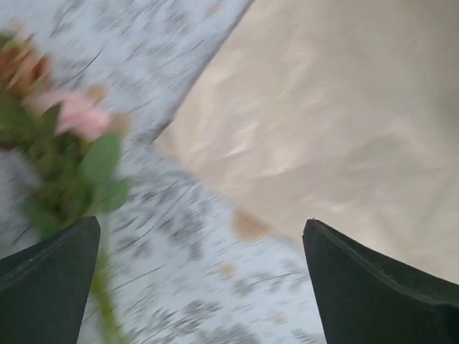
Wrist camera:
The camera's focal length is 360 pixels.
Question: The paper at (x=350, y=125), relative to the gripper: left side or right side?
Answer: right

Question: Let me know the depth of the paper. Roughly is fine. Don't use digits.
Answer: fourteen inches

